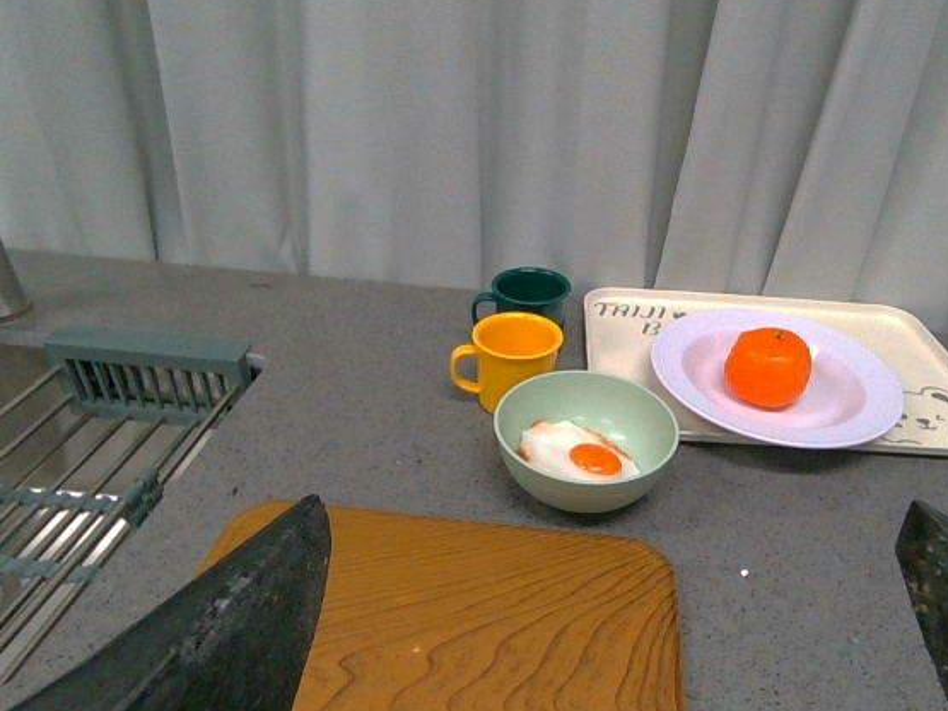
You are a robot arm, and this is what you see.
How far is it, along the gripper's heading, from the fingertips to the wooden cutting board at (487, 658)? About 17.6 cm along the axis.
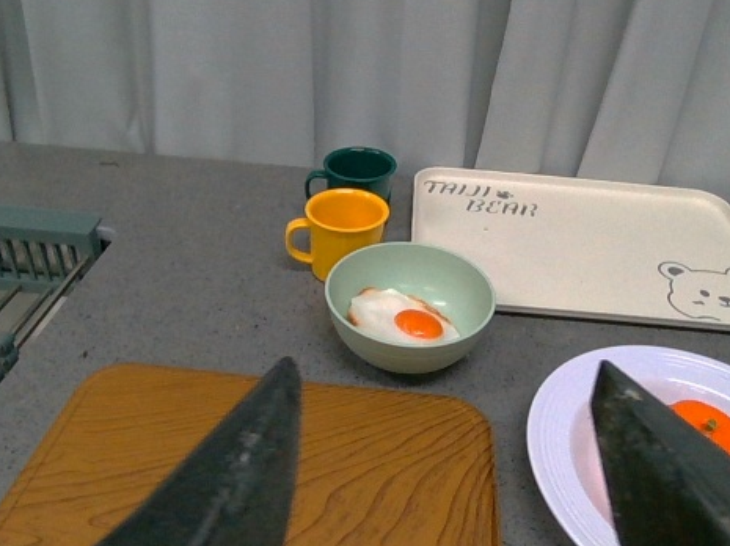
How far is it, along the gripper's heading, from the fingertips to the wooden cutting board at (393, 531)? About 16.1 cm along the axis.
